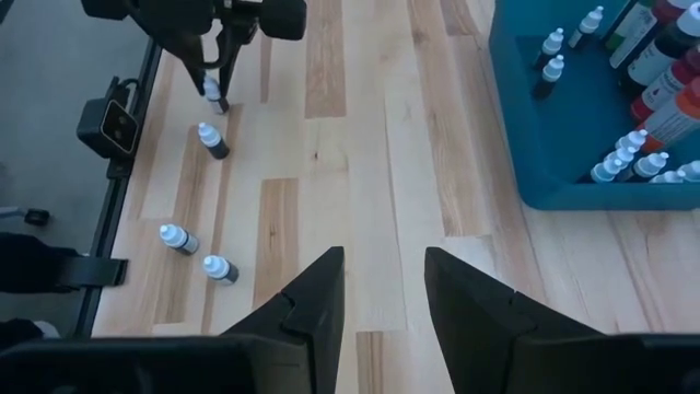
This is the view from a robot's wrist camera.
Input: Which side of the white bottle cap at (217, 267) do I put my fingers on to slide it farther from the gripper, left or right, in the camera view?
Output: right
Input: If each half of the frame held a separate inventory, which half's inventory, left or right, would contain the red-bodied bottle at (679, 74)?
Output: right
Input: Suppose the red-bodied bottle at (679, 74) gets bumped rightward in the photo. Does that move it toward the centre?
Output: no
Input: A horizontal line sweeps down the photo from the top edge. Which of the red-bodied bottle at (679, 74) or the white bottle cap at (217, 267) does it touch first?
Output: the red-bodied bottle
